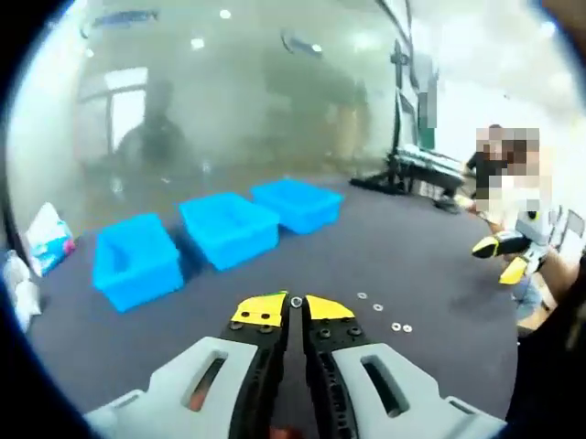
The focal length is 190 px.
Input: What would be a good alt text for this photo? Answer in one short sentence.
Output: A gripper with yellow tips reaches over a dark table toward a row of blue bins.
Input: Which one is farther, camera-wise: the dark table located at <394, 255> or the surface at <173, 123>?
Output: the surface at <173, 123>
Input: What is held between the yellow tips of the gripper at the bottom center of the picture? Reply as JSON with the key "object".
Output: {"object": "small metal ring, like a washer or nut"}
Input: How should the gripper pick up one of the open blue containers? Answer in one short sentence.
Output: Pinch one side wall at the rim and lift slowly, keeping it level.
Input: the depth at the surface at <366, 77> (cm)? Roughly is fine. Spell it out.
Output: eighty-two centimetres
